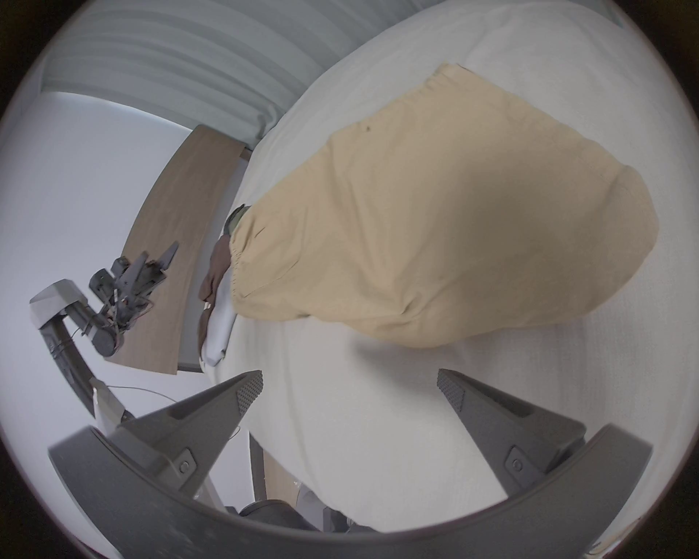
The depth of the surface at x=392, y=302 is 12.8 centimetres.
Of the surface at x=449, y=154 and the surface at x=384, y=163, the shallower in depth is the surface at x=449, y=154.
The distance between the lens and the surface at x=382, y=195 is 15.3 centimetres.
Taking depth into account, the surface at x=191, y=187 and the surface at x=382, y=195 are 122.9 centimetres apart.
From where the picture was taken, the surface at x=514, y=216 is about 9.1 centimetres away.
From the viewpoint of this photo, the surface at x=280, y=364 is 23.1 centimetres away.
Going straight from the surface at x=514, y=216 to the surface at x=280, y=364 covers 28.4 centimetres.
